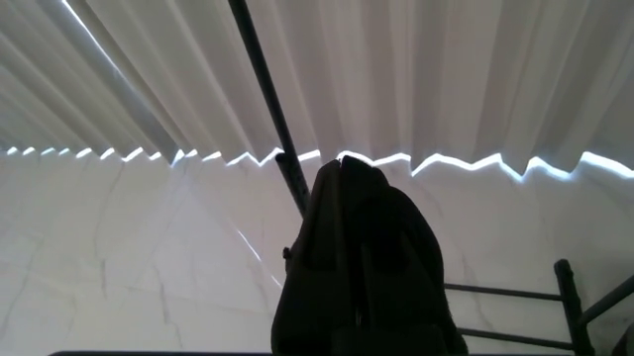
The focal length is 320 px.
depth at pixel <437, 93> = 115cm
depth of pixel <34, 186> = 191cm
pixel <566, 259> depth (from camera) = 105cm
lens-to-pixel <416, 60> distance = 107cm
